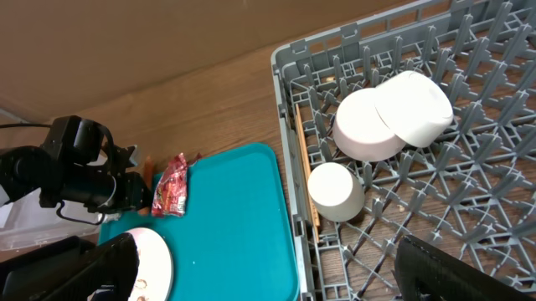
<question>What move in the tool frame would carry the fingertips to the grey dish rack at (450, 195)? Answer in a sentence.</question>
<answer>The hand-frame displacement from the fingertips to the grey dish rack at (450, 195) is 10.1 inches to the right, 5.6 inches down and 9.6 inches forward.</answer>
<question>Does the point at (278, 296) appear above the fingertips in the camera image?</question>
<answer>No.</answer>
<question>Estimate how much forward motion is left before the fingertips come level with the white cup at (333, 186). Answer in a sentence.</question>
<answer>The axial distance from the jaws to the white cup at (333, 186) is 8.6 inches.</answer>
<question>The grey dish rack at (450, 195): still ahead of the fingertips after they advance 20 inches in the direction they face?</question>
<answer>No.</answer>
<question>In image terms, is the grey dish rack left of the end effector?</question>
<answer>No.</answer>
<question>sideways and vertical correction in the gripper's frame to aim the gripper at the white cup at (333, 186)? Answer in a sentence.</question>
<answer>To line the gripper up with the white cup at (333, 186) in its own frame, it should move 3.3 inches to the right and 4.4 inches down.</answer>
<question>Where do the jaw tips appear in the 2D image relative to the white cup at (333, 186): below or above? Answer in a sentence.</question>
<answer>The jaw tips appear below the white cup at (333, 186) in the 2D image.</answer>
